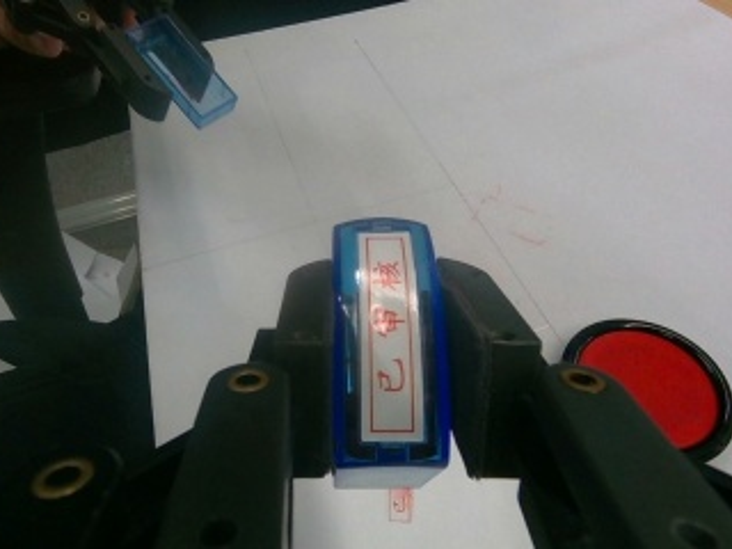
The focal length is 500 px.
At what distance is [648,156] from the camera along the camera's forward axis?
0.329 metres

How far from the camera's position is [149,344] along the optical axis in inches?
9.96

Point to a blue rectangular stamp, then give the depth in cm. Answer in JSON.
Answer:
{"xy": [387, 344], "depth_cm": 8.9}

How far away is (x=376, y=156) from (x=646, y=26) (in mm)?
273

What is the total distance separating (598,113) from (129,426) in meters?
0.360

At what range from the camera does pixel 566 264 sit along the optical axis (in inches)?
10.95

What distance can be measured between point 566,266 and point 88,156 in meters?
1.460

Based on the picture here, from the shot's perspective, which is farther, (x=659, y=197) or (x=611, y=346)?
(x=659, y=197)

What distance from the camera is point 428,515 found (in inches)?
7.92

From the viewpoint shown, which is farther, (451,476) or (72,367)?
(72,367)

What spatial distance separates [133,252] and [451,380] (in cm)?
109.2

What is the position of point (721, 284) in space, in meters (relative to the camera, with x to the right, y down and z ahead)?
(0.184, 0.005, 0.266)

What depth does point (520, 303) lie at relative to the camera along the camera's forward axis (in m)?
0.263

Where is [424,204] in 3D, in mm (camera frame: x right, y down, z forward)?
(36, -43, 309)

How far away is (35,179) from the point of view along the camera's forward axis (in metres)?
0.362

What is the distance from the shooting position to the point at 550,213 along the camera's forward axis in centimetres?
30.1

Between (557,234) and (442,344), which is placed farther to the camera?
(557,234)

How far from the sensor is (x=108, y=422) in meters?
0.248
